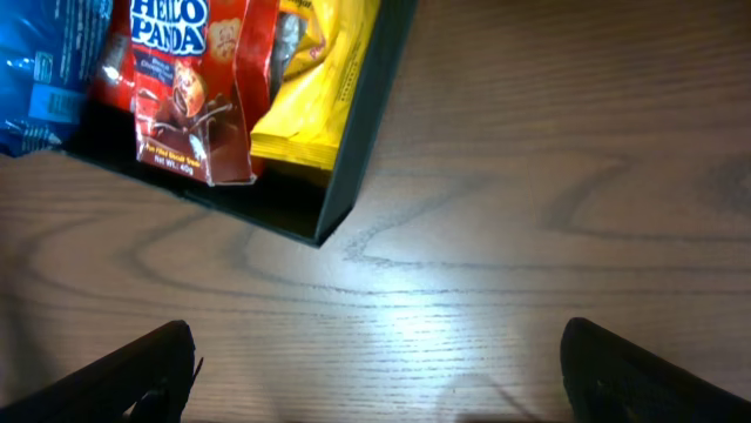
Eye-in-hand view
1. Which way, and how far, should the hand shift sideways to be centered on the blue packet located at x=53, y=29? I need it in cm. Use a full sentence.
For the fingers to line up with the blue packet located at x=53, y=29, the hand should shift 15.3 centimeters left.
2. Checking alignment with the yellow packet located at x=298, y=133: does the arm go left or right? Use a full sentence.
From the hand's current position, the yellow packet located at x=298, y=133 is to the left.
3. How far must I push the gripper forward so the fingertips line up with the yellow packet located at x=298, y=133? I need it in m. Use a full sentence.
The approach depth from the fingertips to the yellow packet located at x=298, y=133 is about 0.117 meters.
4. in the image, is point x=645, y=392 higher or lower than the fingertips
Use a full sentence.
Point x=645, y=392 is lower in the image.
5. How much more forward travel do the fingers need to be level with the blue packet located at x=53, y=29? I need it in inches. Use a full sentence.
Along the tool axis, the blue packet located at x=53, y=29 sits beyond the tool tip by 5.0 inches.
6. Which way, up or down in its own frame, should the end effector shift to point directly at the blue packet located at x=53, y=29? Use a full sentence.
For pointing at the blue packet located at x=53, y=29, the required vertical shift in the gripper's own frame is up.
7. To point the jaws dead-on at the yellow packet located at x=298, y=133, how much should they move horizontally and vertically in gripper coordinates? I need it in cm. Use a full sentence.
To center the yellow packet located at x=298, y=133 on the tool axis, the gripper moves 3.7 centimeters left and 2.7 centimeters up.
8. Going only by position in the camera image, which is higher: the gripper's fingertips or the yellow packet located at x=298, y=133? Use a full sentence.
The yellow packet located at x=298, y=133 is higher in the camera image.
